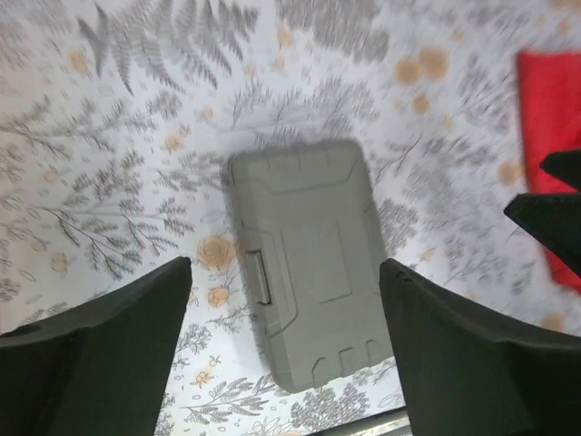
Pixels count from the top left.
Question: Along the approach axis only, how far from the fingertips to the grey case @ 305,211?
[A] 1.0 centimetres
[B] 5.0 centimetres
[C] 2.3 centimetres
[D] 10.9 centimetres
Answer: D

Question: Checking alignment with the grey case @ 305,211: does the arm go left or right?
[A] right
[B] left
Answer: A

